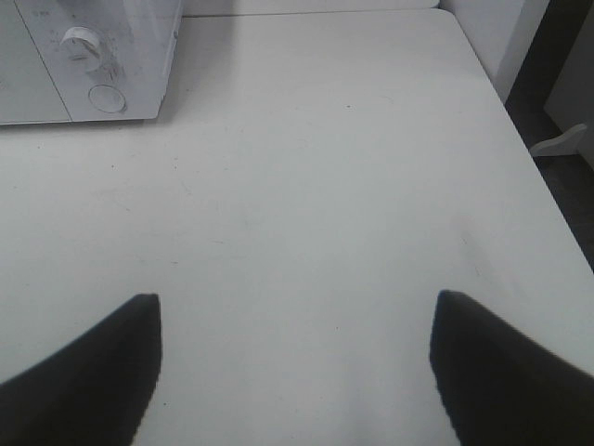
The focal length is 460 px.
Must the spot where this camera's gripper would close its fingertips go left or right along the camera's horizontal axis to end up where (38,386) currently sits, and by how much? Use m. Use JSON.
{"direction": "left", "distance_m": 0.041}

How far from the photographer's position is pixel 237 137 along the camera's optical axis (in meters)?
0.519

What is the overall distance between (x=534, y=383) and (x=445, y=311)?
0.035 meters

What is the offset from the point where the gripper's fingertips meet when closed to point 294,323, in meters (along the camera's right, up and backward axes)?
(-0.002, -0.066, -0.258)

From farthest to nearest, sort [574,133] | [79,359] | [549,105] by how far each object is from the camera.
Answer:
[549,105] → [574,133] → [79,359]

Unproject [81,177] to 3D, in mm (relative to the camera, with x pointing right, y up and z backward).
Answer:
(-223, 29, -484)

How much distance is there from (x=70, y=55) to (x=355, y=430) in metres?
0.399

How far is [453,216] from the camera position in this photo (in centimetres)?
44.9

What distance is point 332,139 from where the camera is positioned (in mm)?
519

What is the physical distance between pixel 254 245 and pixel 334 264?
0.247ft

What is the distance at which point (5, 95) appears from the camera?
0.481 metres

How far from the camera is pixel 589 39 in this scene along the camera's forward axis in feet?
4.547

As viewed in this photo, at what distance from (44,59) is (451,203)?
42.0 cm

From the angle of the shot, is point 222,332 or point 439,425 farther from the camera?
point 222,332

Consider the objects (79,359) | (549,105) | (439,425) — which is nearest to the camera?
(79,359)

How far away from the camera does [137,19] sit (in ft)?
1.477

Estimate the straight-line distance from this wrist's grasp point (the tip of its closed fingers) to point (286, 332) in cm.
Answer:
26.4

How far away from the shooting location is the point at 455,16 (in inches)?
27.01

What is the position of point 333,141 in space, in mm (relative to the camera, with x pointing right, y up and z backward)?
(41, 71, -517)

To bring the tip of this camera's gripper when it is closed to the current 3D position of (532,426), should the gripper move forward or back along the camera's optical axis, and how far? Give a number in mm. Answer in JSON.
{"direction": "back", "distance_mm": 44}

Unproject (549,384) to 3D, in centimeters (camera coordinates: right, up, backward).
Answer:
(4.1, -2.9, -7.6)

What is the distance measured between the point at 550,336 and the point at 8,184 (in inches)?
20.59

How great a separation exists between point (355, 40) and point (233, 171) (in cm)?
29.1

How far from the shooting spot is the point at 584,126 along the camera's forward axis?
1397mm

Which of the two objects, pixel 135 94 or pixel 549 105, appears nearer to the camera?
pixel 135 94

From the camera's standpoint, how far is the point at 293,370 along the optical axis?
1.165 ft

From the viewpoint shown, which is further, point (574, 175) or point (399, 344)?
point (574, 175)
